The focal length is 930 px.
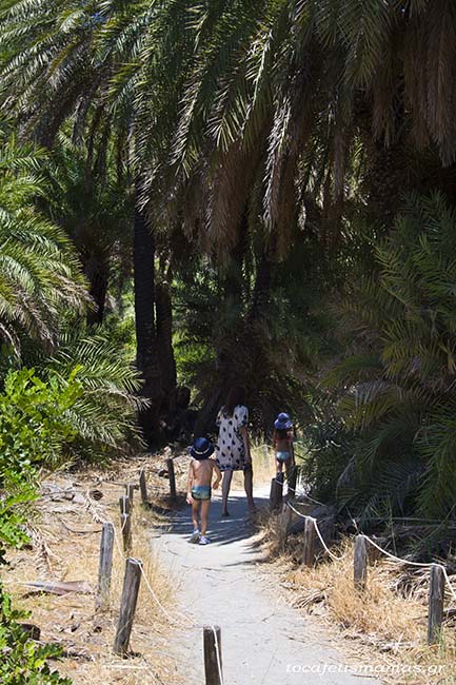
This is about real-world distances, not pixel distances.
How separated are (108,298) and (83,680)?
2629cm

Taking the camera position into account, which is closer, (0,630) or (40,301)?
(0,630)

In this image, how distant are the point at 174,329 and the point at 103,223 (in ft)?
10.8

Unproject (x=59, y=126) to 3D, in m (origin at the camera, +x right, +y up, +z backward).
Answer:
(-3.03, 3.88, -16.78)

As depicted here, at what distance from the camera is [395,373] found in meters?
8.96

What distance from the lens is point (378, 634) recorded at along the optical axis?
6949 mm

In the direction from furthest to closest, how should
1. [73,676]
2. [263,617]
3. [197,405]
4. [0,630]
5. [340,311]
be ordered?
[197,405] > [340,311] > [263,617] > [73,676] > [0,630]

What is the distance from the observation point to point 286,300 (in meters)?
18.8

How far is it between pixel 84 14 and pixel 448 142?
26.6ft

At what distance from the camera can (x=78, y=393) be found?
4.85 metres

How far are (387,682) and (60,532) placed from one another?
550 cm

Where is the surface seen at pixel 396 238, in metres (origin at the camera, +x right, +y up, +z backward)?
(1.74, 1.07, -9.64)

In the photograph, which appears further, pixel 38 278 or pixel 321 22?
pixel 38 278

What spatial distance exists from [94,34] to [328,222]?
478 centimetres

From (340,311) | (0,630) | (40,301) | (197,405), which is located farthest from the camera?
(197,405)

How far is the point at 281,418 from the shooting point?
1410 centimetres

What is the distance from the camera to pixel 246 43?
420 inches

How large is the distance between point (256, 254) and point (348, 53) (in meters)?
10.7

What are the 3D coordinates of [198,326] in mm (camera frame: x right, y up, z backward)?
(-685, 379, -21641)

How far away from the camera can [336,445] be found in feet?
36.6

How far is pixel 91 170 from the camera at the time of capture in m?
18.4

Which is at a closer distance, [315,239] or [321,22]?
[321,22]

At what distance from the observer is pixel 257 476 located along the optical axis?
19062 millimetres
